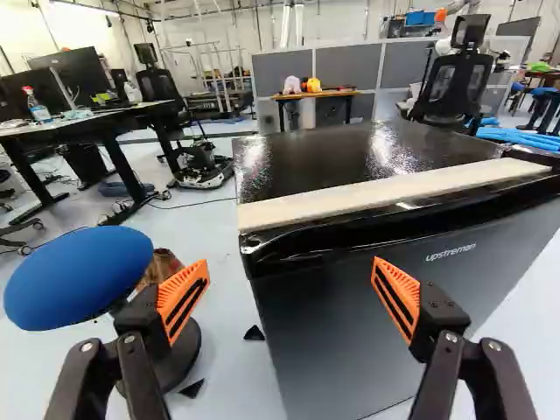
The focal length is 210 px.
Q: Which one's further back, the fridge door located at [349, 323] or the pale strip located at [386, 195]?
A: the fridge door
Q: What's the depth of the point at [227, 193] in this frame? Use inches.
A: 80.0 inches
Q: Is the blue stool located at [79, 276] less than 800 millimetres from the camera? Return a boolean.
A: true
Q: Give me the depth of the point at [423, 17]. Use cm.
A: 264.3 centimetres
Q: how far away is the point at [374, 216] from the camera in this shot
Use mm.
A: 213 millimetres
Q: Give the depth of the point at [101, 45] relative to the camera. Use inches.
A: 179.8 inches
